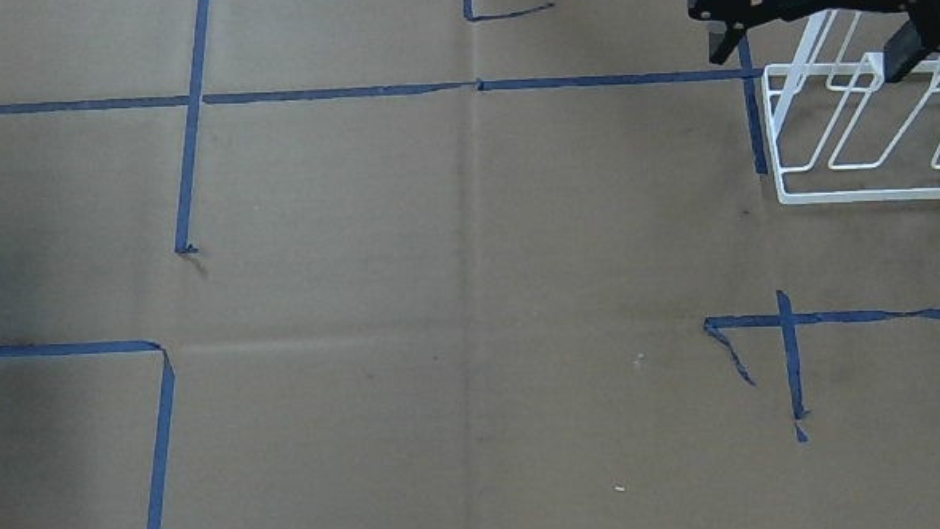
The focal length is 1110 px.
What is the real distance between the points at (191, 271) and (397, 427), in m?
0.22
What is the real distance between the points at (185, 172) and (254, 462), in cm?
27.5
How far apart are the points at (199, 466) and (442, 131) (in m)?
0.35
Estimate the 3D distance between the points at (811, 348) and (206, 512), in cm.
48.0
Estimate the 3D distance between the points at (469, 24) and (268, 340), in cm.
35.0
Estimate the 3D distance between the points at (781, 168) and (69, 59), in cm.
64.5
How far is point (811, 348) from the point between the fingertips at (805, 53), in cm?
34.5
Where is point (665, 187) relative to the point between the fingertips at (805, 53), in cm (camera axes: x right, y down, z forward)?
-0.1, 1.5, 36.3
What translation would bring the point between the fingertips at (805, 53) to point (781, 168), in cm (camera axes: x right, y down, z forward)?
9.4, 0.1, 35.4
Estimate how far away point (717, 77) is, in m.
0.97
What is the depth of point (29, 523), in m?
0.84
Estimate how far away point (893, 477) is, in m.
0.82
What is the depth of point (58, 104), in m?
1.00
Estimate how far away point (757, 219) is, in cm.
91.1
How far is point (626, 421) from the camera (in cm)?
84.6
